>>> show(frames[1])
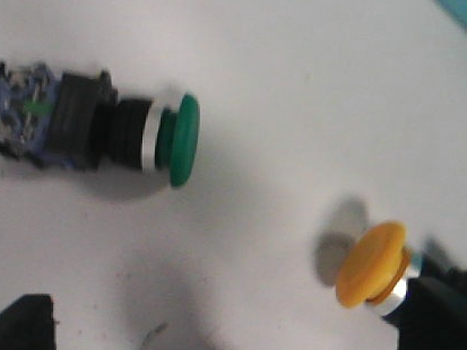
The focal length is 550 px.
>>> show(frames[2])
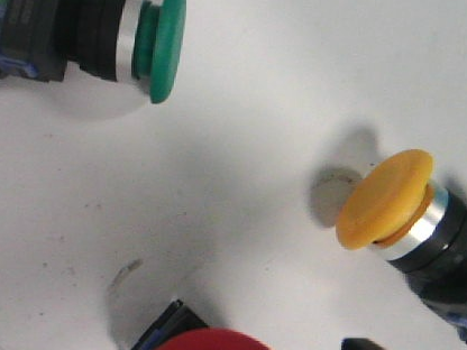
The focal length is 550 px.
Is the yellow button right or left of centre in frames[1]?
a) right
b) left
a)
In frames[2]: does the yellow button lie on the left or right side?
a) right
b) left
a)
